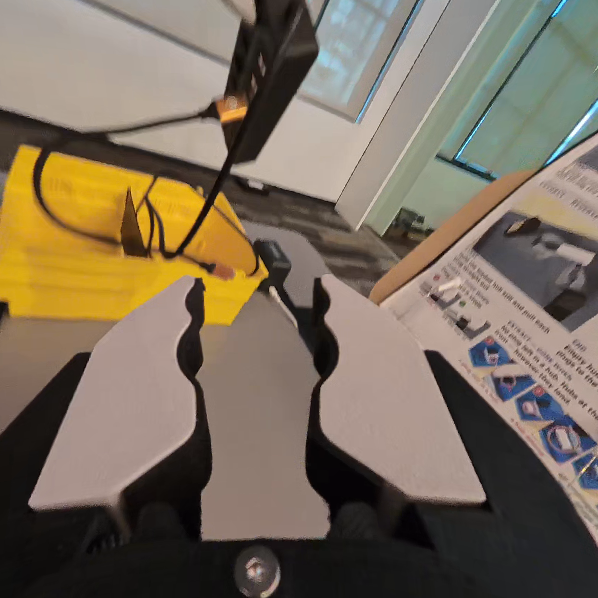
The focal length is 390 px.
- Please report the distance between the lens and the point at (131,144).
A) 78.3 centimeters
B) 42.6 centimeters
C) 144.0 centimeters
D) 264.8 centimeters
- D) 264.8 centimeters
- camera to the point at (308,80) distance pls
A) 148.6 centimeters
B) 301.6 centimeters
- B) 301.6 centimeters
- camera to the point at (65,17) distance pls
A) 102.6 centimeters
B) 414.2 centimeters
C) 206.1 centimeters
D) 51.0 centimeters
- C) 206.1 centimeters
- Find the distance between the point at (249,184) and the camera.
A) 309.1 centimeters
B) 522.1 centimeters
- A) 309.1 centimeters
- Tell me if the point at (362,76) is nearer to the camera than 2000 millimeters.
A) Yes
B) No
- B) No
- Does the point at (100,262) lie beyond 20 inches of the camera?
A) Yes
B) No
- B) No
